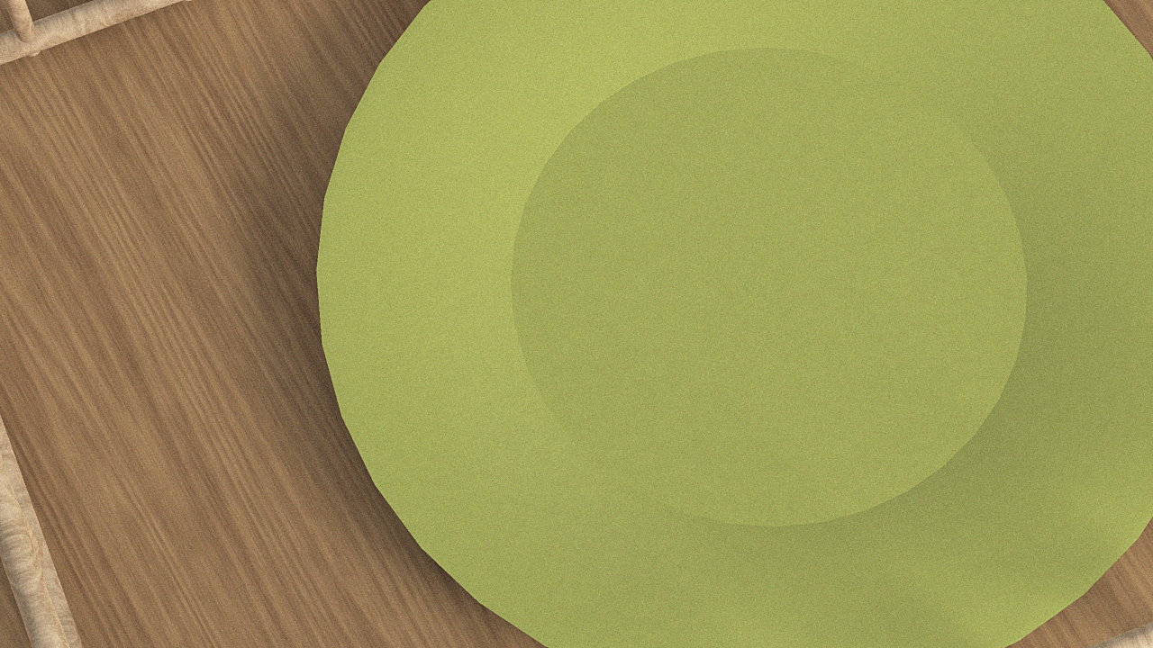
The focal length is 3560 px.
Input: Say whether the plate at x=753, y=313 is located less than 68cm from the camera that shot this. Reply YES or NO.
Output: NO
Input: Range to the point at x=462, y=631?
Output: The depth is 91.9cm.
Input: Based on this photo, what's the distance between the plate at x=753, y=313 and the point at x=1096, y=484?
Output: Just about 10.2cm.
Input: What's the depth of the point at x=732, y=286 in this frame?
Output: 94.9cm.
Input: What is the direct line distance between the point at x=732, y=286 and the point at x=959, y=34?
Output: They're about 9.5cm apart.
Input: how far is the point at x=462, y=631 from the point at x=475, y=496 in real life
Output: Roughly 3.5cm.
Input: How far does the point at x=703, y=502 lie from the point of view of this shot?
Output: The camera is 92.7cm from the point at x=703, y=502.
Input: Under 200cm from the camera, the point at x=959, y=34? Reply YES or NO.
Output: YES
